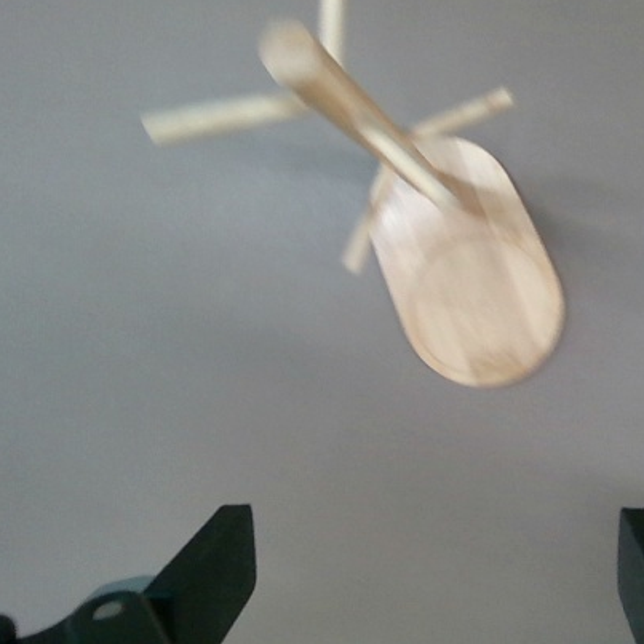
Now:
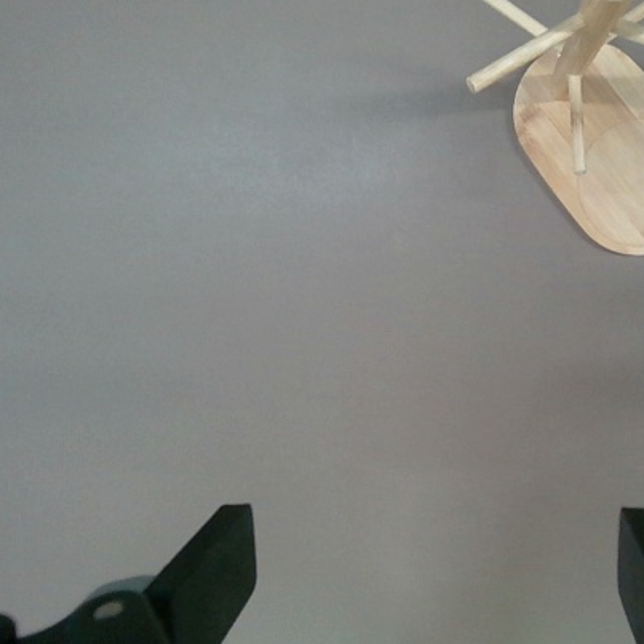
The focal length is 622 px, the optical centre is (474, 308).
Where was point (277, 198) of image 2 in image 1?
[125, 206]
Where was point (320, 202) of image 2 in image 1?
[164, 222]
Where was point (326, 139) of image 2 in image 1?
[189, 163]
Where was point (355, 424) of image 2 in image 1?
[124, 460]
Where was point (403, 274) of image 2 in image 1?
[219, 321]
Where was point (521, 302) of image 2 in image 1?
[326, 391]
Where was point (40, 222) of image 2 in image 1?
out of view
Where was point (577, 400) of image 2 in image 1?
[353, 517]
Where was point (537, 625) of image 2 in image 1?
out of view
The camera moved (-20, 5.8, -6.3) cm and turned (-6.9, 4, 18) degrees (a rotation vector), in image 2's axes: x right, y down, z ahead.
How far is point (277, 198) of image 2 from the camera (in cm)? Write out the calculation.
In image 1: (125, 206)
Lens distortion: small
With the camera's turn undone = (125, 206) rotated by (6.9, -4, -18) degrees = (32, 251)
Disparity in x = 32 − 277 = -245 px
Pixels from centre = 32 − 474 = -442 px
Depth = (focal length × move right − pixels from centre × move ahead) ÷ disparity = (622 × (-20) − (-442) × (-6.3)) ÷ (-245) = (-12440 − 2784.6) ÷ (-245) = -15224.6 ÷ (-245) = 62.1 cm
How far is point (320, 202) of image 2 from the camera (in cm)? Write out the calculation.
In image 1: (164, 222)
Lens distortion: small
With the camera's turn undone = (164, 222) rotated by (6.9, -4, -18) degrees = (79, 254)
Disparity in x = 79 − 320 = -241 px
Pixels from centre = 79 − 474 = -395 px
Depth = (focal length × move right − pixels from centre × move ahead) ÷ disparity = (622 × (-20) − (-395) × (-6.3)) ÷ (-241) = (-12440 − 2488.5) ÷ (-241) = -14928.5 ÷ (-241) = 61.9 cm
